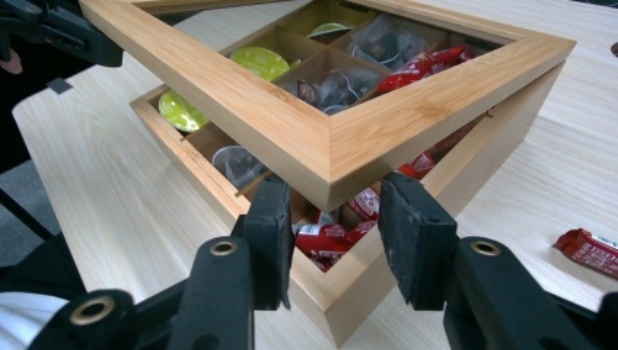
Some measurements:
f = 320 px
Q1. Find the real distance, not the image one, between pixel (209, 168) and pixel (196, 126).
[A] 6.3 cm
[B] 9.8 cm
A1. [A]

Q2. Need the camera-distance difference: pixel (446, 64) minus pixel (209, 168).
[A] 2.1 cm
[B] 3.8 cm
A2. [B]

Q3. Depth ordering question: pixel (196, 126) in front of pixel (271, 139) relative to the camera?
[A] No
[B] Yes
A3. [A]

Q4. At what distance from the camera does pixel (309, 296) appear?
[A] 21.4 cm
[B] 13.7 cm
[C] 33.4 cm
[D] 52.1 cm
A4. [B]

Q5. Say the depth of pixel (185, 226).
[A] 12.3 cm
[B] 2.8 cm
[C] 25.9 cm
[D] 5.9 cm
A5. [C]

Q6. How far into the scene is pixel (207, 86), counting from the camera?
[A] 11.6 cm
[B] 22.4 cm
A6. [A]

